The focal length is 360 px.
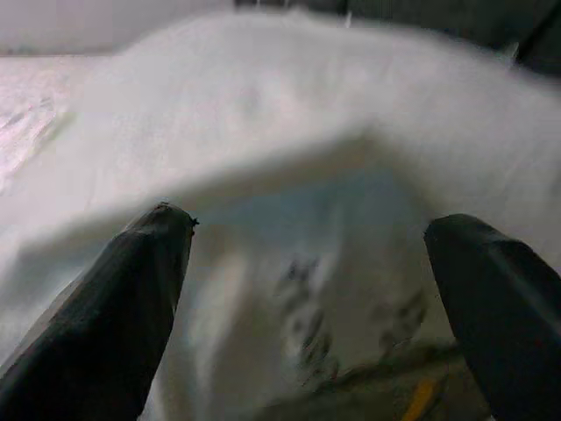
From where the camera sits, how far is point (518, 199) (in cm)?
12.3

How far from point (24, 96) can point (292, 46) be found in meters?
0.854

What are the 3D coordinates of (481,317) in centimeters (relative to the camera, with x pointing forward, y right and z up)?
(7.6, 4.3, -2.3)

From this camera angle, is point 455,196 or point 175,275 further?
point 455,196

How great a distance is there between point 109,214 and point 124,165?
1.04 inches

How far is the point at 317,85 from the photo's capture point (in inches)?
6.25

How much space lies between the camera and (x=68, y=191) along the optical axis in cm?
15.6

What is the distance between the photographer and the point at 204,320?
133 mm

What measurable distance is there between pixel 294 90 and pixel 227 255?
0.079 m

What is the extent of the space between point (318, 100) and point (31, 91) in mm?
960

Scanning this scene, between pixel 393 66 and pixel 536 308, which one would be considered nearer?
pixel 536 308

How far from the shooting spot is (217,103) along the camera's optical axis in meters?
0.166

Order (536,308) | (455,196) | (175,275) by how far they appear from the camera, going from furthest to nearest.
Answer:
1. (455,196)
2. (175,275)
3. (536,308)

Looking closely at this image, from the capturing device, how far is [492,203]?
0.123 metres

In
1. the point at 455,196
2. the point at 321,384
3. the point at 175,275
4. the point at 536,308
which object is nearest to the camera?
the point at 536,308

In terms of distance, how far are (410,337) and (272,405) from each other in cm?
6.8

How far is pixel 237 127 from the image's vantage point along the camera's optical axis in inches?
5.81

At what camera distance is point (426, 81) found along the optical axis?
0.508 feet

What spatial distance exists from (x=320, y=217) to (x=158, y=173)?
0.066 metres

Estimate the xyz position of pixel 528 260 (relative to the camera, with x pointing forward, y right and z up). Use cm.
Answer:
(6.9, 4.8, -1.0)

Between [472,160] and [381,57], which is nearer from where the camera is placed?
[472,160]

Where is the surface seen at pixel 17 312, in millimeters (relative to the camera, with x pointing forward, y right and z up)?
(136, -100, -39)

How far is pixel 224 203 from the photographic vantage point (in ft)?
0.415
